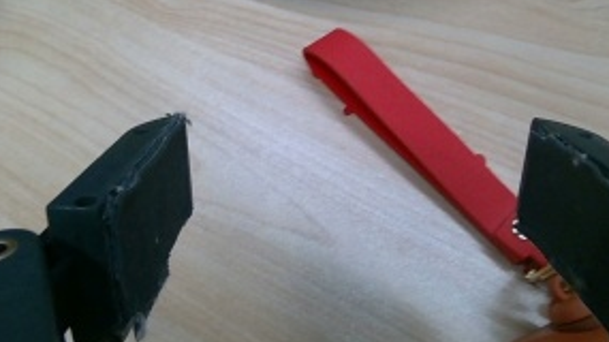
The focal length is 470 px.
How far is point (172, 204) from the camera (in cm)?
9.0
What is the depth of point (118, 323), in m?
0.070
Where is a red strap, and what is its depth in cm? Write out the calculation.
Location: (357, 78)
Edge pixels: (316, 40), (544, 260)
Span in pixels = √((544 - 316)² + (260 - 40)²) = 317 px
True span ≈ 10.4 cm
Depth = focal length × true span / span in pixels = 470 × 10.4 / 317 = 15.4 cm
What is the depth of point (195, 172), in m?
0.153
